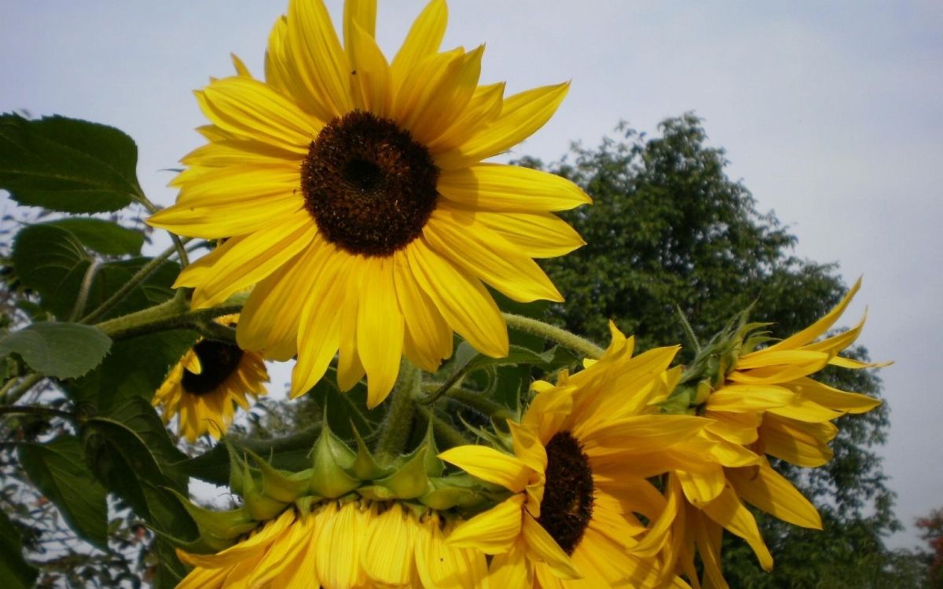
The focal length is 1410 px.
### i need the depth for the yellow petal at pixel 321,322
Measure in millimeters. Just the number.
601

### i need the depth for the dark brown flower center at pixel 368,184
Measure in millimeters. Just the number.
651

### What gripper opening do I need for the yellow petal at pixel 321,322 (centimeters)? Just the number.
1.7

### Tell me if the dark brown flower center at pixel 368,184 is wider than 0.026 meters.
Yep

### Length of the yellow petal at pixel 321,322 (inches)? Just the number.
2.5

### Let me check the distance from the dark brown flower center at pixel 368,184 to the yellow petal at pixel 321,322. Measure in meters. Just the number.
0.082

